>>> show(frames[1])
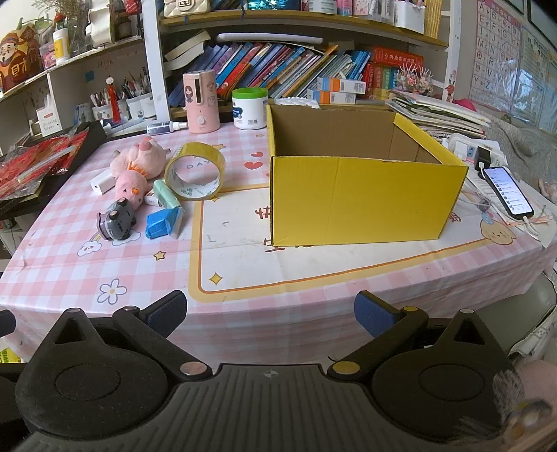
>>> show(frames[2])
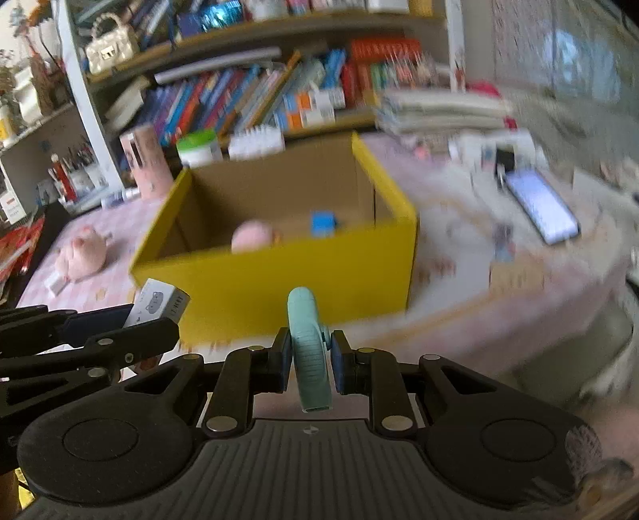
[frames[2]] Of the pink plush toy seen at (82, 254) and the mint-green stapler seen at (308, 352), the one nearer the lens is the mint-green stapler.
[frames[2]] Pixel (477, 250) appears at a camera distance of 349 mm.
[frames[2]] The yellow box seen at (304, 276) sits 242 mm from the camera.
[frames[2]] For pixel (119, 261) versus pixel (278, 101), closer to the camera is pixel (119, 261).
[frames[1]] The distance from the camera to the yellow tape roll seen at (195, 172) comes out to 468 mm.
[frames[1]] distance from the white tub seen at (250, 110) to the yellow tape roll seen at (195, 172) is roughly 248 mm
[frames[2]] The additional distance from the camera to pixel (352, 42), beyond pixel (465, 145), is 142 mm.
